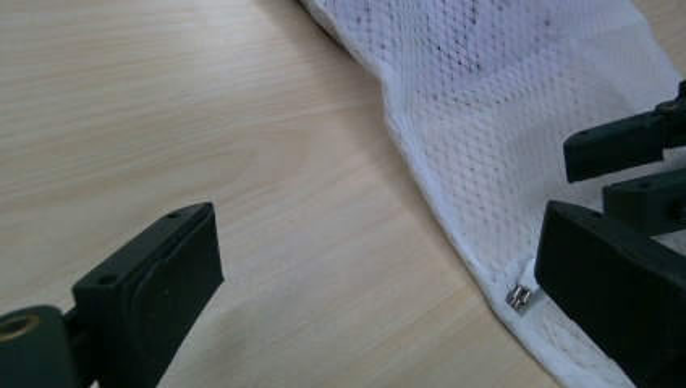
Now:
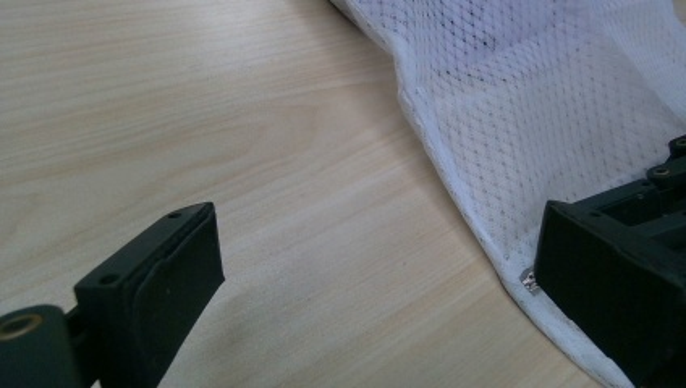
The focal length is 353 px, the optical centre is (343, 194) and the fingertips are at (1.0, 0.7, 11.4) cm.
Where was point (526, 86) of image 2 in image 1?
[510, 111]
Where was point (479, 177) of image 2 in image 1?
[466, 201]
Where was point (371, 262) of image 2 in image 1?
[360, 289]
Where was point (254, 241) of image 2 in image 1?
[244, 270]
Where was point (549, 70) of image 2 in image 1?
[533, 95]
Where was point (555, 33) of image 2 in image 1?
[539, 58]
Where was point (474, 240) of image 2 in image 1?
[462, 264]
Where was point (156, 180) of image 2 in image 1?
[144, 208]
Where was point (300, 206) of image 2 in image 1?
[290, 232]
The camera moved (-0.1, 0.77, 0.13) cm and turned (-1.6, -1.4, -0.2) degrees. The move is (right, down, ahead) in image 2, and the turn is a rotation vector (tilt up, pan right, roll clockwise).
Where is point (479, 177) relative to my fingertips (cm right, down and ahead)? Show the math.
In image 1: (466, 201)
Lens distortion: small
Corrected for the turn = (466, 201) rotated by (1.6, 1.4, 0.2) degrees = (476, 192)
Disparity in y = 192 - 177 = 15 px
Pixels from centre = 192 - 194 = -2 px
Depth = (focal length * move down - pixels from centre * move ahead) / disparity = (353 * 0.77 - (-2) * 0.13) / 15 = (271.81 - (-0.26)) / 15 = 272.07 / 15 = 18.1 cm
Right of the camera = (x - centre x) * depth / focal length = (479 - 343) * 18.1 / 353 = 7.0 cm
Down from the camera = (y - centre y) * depth / focal length = (177 - 194) * 18.1 / 353 = -0.9 cm
Offset = (right, down, depth) - fingertips = (7.0, -0.9, 18.1) - (1.0, 0.7, 11.4) = (6.0, -1.6, 6.7) cm
Between the fingers? no
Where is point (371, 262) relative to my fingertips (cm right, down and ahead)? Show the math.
In image 1: (360, 289)
Lens distortion: small
Corrected for the turn = (360, 289) rotated by (1.6, 1.4, 0.2) degrees = (368, 279)
Disparity in y = 279 - 262 = 17 px
Pixels from centre = 279 - 194 = 85 px
Depth = (focal length * move down - pixels from centre * move ahead) / disparity = (353 * 0.77 - 85 * 0.13) / 17 = (271.81 - 11.05) / 17 = 260.76 / 17 = 15.3 cm
Right of the camera = (x - centre x) * depth / focal length = (371 - 343) * 15.3 / 353 = 1.2 cm
Down from the camera = (y - centre y) * depth / focal length = (262 - 194) * 15.3 / 353 = 2.9 cm
Offset = (right, down, depth) - fingertips = (1.2, 2.9, 15.3) - (1.0, 0.7, 11.4) = (0.2, 2.2, 3.9) cm
Between the fingers? no
